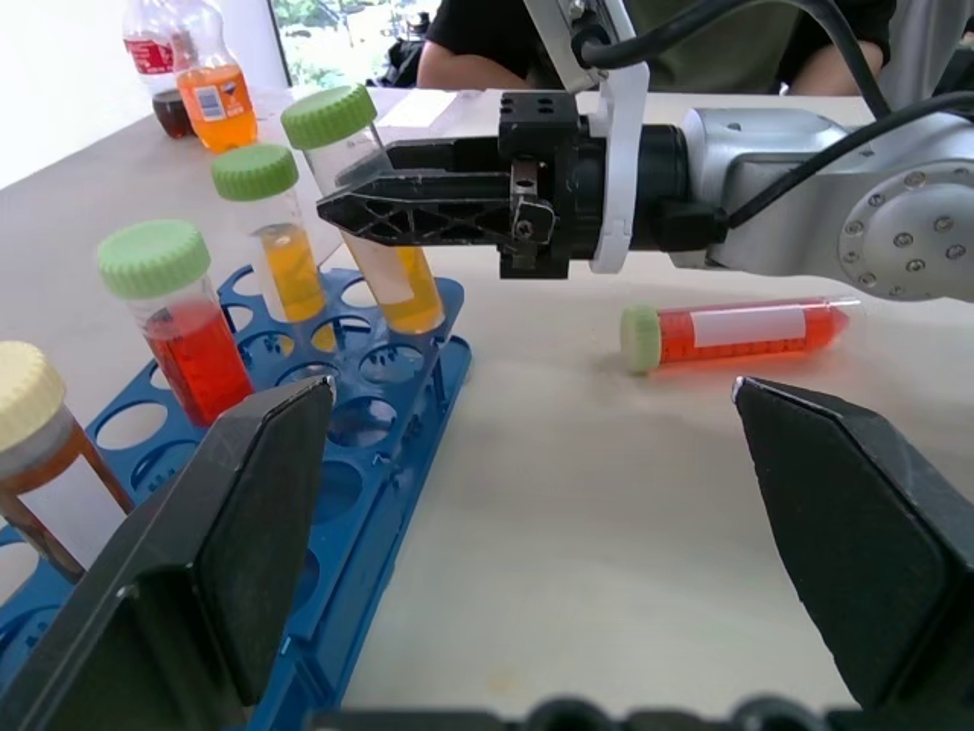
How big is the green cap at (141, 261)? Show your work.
Physical size ≈ 3.4 cm
Opposite edges: (102, 275), (203, 241)
Size in pixels = √((203 - 102)² + (275 - 241)²) = 107 px
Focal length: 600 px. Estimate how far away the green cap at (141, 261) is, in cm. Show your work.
Distance from the camera = focal length · physical size / size in pixels = 600 · 3.4 / 107 = 19.1 cm
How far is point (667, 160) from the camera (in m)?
0.22
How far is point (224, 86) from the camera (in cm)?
59.1
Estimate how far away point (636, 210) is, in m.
0.22
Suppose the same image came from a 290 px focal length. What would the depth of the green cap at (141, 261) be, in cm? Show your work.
Distance from the camera = focal length · physical size / size in pixels = 290 · 3.4 / 107 = 9.2 cm
